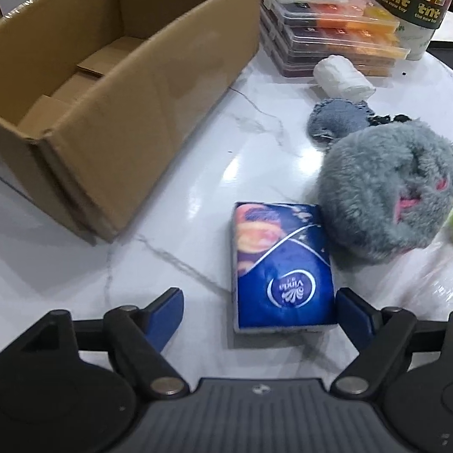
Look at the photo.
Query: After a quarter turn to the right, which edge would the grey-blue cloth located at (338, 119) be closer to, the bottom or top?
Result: bottom
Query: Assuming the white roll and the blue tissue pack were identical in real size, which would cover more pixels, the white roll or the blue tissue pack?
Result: the blue tissue pack
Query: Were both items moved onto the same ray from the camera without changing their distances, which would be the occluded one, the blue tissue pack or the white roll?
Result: the white roll
